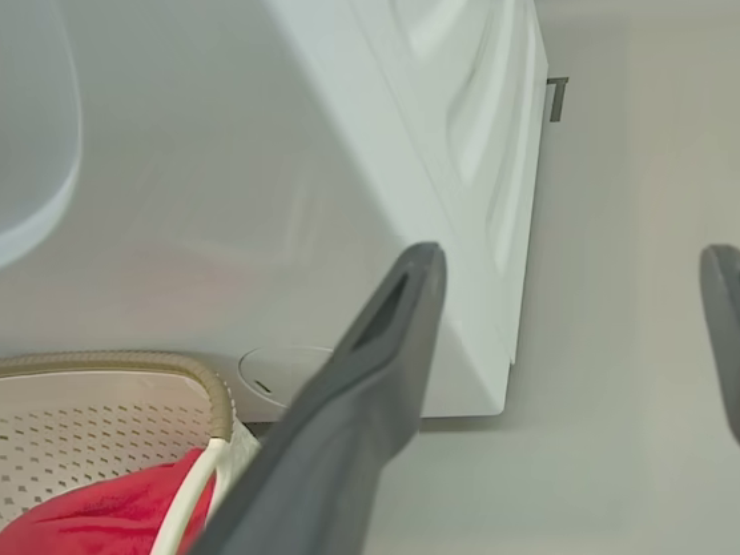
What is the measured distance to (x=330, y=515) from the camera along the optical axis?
0.221 feet

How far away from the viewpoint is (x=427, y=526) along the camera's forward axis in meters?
0.438

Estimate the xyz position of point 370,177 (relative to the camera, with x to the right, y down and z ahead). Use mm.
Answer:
(0, -41, 278)

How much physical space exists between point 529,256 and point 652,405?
0.169 m

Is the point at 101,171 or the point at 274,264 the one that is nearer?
the point at 101,171

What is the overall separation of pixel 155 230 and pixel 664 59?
0.547 m

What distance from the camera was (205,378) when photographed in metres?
0.396

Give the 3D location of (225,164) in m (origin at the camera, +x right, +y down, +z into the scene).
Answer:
(-0.057, -0.047, 0.285)

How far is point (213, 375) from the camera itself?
397 millimetres

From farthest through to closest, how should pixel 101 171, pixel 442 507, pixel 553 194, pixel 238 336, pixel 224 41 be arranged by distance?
1. pixel 553 194
2. pixel 442 507
3. pixel 238 336
4. pixel 101 171
5. pixel 224 41

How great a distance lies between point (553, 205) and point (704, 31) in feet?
0.989

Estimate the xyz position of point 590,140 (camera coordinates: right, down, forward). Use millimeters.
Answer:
(209, -131, 601)

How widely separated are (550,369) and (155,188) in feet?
0.958

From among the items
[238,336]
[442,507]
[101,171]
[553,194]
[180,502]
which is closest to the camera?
[101,171]

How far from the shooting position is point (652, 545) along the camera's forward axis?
0.374 meters

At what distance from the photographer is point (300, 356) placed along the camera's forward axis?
1.346 feet

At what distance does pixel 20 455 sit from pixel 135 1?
1.283 ft

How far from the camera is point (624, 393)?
435 millimetres

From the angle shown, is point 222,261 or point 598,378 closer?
point 222,261

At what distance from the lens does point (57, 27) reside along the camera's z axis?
24.4 cm

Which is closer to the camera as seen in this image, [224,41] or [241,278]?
[224,41]

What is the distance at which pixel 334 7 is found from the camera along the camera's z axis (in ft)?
0.823

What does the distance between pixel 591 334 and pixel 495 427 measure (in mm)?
97
